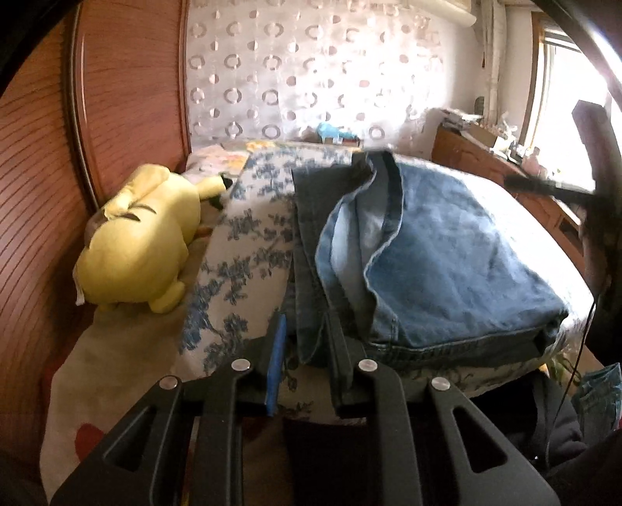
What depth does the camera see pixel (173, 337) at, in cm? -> Approximately 36.9 cm.
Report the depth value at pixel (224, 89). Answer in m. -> It's roughly 1.513 m from the lens.
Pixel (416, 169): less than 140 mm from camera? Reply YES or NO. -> NO
